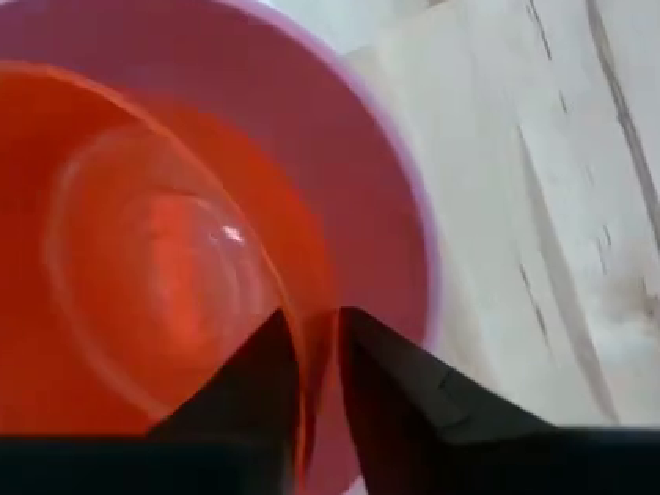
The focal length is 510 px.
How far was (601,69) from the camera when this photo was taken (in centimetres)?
23.4

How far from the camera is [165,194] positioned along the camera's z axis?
0.484 feet

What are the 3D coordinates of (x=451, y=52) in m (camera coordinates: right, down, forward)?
(0.052, -0.084, 0.227)

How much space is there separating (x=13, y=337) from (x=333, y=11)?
0.177m

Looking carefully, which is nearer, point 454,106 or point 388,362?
point 388,362

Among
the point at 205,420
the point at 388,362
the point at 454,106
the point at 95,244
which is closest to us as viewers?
the point at 205,420

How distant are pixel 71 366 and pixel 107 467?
12.8 centimetres

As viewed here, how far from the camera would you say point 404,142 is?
9.01 inches

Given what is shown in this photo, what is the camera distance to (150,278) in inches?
5.99

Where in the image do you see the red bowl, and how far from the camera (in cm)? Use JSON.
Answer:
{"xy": [101, 261], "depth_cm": 14.8}

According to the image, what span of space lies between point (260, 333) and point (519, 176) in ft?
0.599

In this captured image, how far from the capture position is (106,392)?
146mm

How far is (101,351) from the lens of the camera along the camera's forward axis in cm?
15.0

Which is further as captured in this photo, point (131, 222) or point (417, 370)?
point (131, 222)

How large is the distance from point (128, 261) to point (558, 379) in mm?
204

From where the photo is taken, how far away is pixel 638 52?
0.234m

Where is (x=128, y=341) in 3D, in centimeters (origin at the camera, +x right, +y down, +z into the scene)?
(-6.3, 2.9, 15.2)

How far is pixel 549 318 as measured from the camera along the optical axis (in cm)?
24.7
